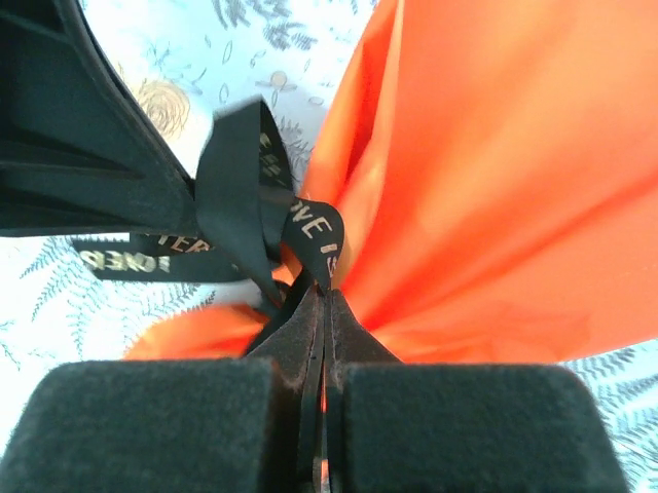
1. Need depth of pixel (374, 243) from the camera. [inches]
Roughly 8.5 in
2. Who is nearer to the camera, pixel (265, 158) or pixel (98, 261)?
Pixel (265, 158)
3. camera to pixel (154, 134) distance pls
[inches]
Roughly 5.7 in
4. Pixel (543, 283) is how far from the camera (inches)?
Roughly 8.1 in
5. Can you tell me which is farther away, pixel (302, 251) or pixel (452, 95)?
Pixel (452, 95)
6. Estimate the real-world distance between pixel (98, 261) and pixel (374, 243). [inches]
Roughly 6.7 in
